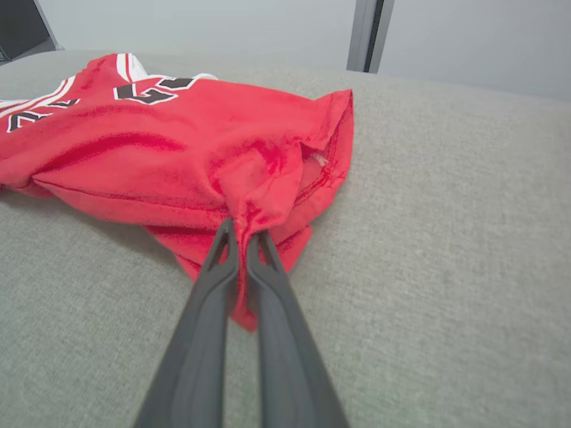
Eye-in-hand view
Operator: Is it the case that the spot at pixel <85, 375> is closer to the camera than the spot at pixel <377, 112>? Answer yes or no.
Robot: yes
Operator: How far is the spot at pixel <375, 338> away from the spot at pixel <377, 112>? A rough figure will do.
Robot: 196 mm
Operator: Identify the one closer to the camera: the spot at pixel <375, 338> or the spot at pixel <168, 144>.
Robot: the spot at pixel <375, 338>
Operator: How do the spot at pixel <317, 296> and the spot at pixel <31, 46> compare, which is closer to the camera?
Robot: the spot at pixel <317, 296>
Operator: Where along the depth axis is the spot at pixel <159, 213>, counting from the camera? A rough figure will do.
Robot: 143 mm
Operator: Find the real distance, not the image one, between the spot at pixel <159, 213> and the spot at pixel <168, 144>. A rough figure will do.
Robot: 46 mm
